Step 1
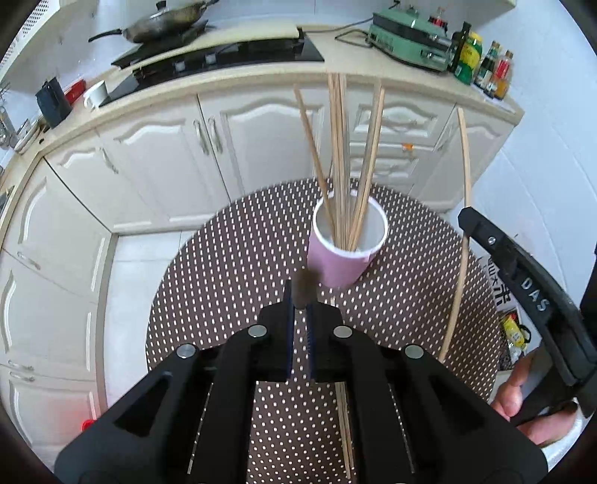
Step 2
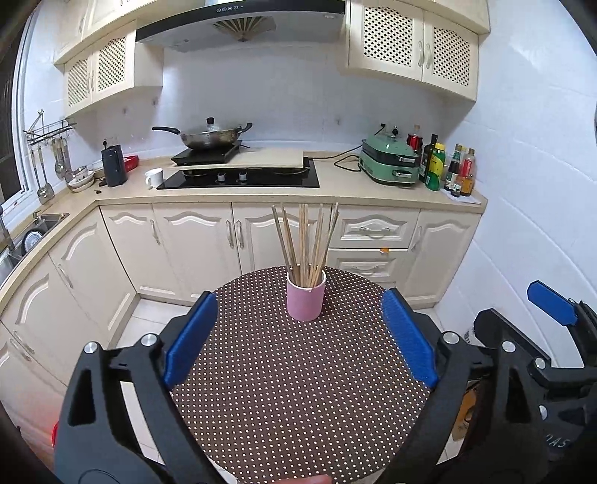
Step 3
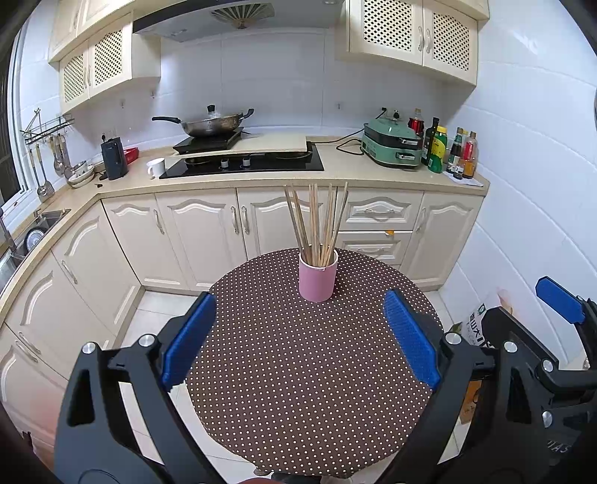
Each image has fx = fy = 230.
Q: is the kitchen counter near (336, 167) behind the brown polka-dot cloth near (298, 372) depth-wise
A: yes
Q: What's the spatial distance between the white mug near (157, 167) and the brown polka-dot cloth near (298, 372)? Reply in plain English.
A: The Euclidean distance from the white mug near (157, 167) to the brown polka-dot cloth near (298, 372) measures 99 cm.
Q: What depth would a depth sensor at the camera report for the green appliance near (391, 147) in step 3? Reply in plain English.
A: The scene depth at the green appliance near (391, 147) in step 3 is 91 cm.
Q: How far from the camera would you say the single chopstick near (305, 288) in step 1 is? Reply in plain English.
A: The scene depth at the single chopstick near (305, 288) in step 1 is 12 cm.
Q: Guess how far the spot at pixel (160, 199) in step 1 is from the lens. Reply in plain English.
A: The camera's distance to the spot at pixel (160, 199) in step 1 comes out to 84 cm.
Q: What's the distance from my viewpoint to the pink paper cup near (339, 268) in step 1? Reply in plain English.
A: The depth of the pink paper cup near (339, 268) in step 1 is 24 cm.
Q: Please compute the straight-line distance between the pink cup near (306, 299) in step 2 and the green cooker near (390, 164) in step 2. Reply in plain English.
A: The direct distance between the pink cup near (306, 299) in step 2 and the green cooker near (390, 164) in step 2 works out to 75 cm.
